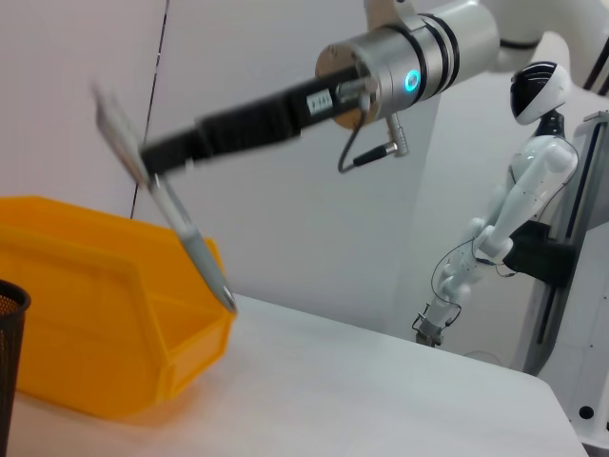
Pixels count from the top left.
Input: I'd like the distance from the camera to point <335, 426>. Give it in mm. Reply in plain English.
Output: Somewhere near 468 mm.
Input: Give the depth of point <496, 133> relative to the camera. Give it in mm. Reply in plain English.
Output: 2206 mm from the camera.
Input: Distance from camera: which is greater, point <328, 244> or point <597, 401>? Reply in plain English.
Output: It's point <597, 401>.
Input: How much distance separates the camera from point <279, 27> in mm? Reply in plain English.
Output: Approximately 779 mm.
Input: Distance from camera to point <325, 264>: does it exceed 1000 mm? Reply YES or NO.
Output: NO
Input: How far off is point <250, 184> from whoever took this picture in mm? Reply in plain English.
Output: 812 mm or so.
Input: How far is it from point <250, 184> over to point <279, 27> in mm? Reply in plain English.
Output: Best guess: 214 mm.
